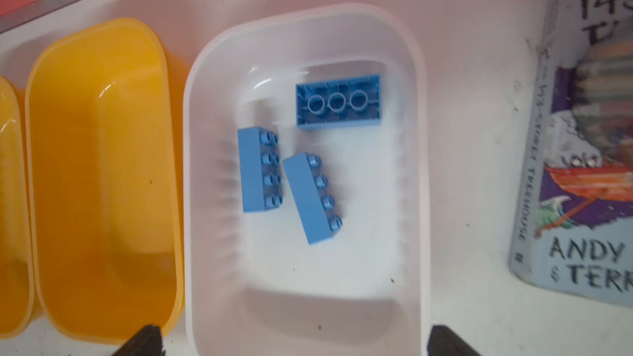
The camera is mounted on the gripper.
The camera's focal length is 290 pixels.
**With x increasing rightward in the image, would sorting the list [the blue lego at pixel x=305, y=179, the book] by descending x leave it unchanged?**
no

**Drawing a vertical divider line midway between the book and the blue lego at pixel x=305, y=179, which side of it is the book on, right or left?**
right

